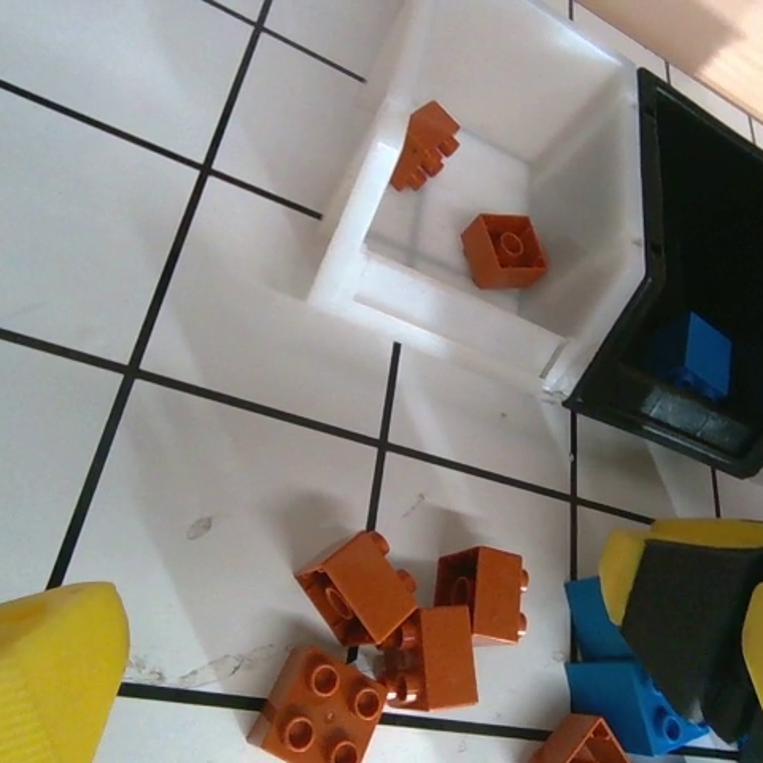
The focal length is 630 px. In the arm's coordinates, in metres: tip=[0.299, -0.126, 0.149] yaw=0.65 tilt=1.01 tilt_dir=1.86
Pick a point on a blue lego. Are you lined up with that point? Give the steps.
Blue lego: pixel (698, 353)
Where the gripper would land, going straight down: (220, 655)
Error right in the picture: about 0.216 m
Error up in the picture: about 0.151 m
Picture right, in the arm's axes = (cos(yaw), sin(yaw)) = (cos(0.65), sin(0.65)) = (0.796, 0.605)
Picture up, in the arm's axes = (-sin(yaw), cos(yaw)) = (-0.605, 0.796)
Move = error right * picture right + error up * picture up = 0.216 * (0.796, 0.605) + 0.151 * (-0.605, 0.796) = (0.081, 0.251) m
New position = tip + move = (0.299, -0.126) + (0.081, 0.251) = (0.380, 0.125) m
Length of the move = sqrt(0.081^2 + 0.251^2) = 0.264 m
Lined up (within 0.02 m)? 0.264 >= 0.02, so no
